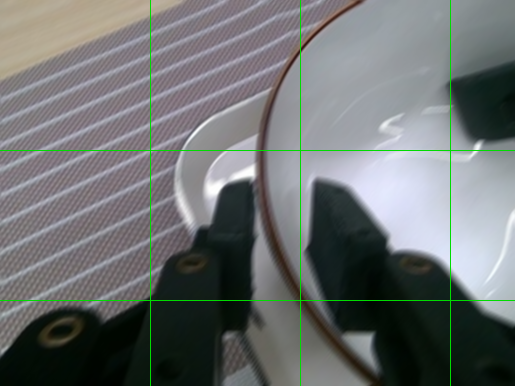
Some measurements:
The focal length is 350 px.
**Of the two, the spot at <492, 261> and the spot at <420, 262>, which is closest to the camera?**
spot at <420, 262>

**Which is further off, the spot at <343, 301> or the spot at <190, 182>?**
spot at <190, 182>

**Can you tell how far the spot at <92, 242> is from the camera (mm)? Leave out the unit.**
146

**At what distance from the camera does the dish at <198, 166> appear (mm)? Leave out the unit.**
146

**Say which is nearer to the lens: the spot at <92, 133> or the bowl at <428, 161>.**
bowl at <428, 161>

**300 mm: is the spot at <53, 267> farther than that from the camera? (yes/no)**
No

